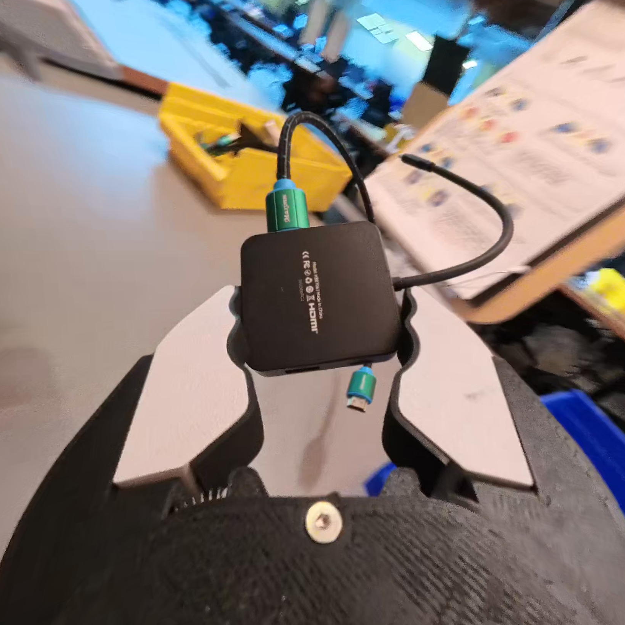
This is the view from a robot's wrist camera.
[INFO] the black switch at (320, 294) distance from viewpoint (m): 0.12
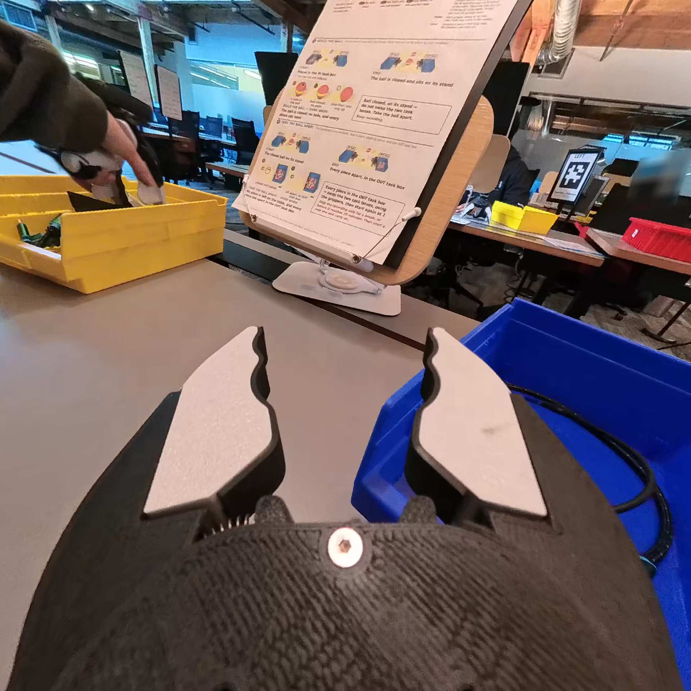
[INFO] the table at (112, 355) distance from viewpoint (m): 0.30
